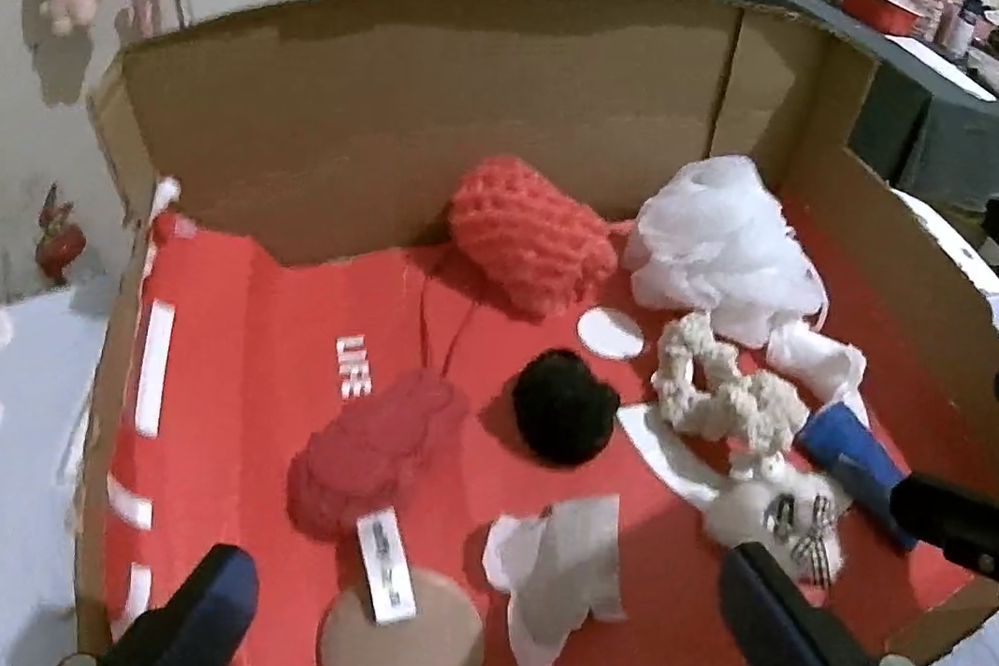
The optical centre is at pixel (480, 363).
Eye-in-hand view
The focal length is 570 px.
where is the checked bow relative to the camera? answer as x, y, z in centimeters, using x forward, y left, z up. [18.7, -12.6, -5.9]
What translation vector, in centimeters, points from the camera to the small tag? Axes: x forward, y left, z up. [17.1, 3.1, -5.7]
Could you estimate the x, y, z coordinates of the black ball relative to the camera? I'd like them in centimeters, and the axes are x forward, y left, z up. [20.0, -2.8, -0.7]
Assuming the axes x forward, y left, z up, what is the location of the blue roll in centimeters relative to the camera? [20.7, -15.8, -3.3]
